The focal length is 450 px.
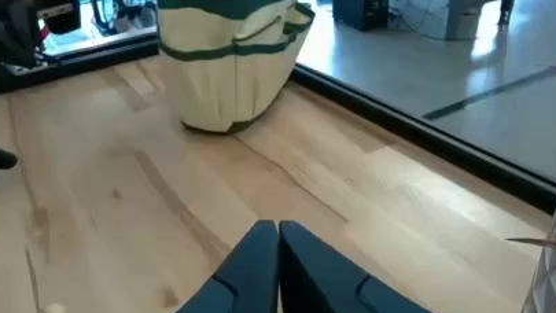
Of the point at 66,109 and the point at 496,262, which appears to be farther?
the point at 66,109

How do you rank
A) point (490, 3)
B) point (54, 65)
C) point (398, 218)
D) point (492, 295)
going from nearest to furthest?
point (492, 295)
point (398, 218)
point (54, 65)
point (490, 3)

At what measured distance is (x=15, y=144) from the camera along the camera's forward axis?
0.496 metres

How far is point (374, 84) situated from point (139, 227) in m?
2.452

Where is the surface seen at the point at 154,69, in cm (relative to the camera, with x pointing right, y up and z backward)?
(-19.3, 13.6, -68.8)

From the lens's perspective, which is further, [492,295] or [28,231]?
[28,231]

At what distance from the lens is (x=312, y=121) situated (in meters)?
0.506

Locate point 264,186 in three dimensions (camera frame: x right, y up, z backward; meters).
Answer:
(-0.013, -0.027, -0.402)

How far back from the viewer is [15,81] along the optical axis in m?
0.648

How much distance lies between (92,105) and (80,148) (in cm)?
12.0

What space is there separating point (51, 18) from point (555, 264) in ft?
1.848

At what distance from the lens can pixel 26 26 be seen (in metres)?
0.488

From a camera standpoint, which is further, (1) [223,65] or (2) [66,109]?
(2) [66,109]

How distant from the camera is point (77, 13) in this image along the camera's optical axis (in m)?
0.544

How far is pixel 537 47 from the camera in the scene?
300.7 centimetres

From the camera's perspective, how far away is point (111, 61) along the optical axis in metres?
0.711

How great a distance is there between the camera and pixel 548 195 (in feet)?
1.161

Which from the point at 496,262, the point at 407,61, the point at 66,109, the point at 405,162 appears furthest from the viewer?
the point at 407,61

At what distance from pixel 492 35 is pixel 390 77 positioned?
1054 millimetres

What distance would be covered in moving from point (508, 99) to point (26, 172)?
8.072ft

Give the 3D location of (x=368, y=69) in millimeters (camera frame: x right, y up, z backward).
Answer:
(565, 548, -2883)

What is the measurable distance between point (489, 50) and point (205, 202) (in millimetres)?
3082

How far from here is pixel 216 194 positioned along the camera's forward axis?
39.6 cm
